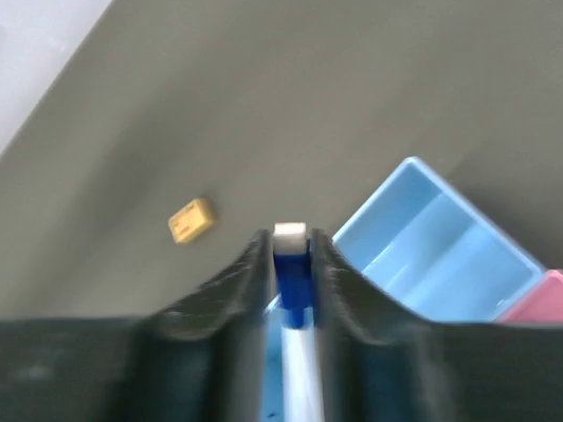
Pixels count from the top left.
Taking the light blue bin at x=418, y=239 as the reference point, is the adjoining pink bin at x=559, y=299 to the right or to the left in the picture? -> right
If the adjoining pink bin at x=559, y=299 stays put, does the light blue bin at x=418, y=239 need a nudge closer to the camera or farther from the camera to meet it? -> closer
